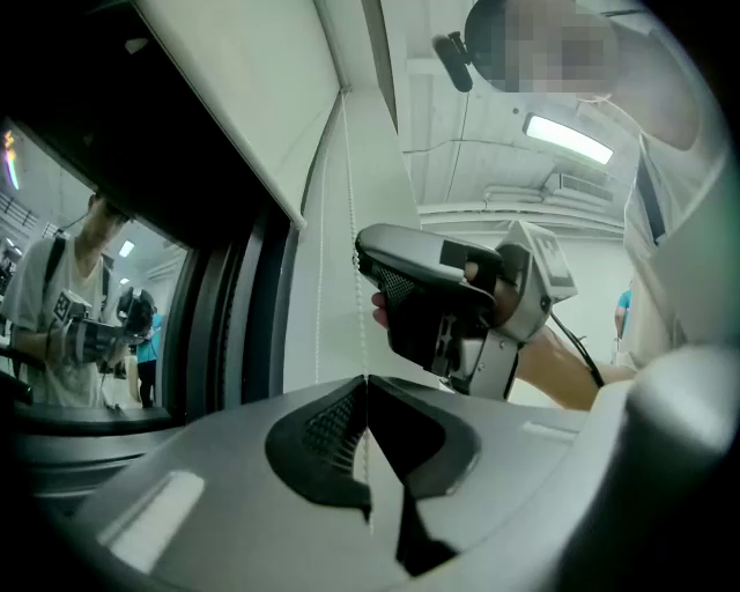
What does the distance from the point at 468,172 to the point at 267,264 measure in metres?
2.15

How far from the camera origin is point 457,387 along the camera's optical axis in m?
0.11

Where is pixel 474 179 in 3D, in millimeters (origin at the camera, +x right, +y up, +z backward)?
(1199, 1286, -1555)

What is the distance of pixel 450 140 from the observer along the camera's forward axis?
46.53 inches

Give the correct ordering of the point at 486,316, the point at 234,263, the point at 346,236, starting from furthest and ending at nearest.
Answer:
the point at 346,236
the point at 234,263
the point at 486,316

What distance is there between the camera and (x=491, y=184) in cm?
156.5

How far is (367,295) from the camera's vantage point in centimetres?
25.7

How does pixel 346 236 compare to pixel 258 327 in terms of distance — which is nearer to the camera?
pixel 258 327

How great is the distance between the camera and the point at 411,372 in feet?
0.69

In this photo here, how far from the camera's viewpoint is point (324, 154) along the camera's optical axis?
1.344 feet

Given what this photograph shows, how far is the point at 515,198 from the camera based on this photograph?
1.52 m

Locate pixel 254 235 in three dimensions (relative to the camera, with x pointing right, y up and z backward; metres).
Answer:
(-0.181, 0.097, -0.246)

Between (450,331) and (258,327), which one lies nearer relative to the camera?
(450,331)

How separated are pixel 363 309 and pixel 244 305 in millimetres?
174

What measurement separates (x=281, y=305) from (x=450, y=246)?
245 millimetres

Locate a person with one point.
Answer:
(90,264)

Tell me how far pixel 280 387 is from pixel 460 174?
2.24m

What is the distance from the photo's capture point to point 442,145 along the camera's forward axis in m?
1.24
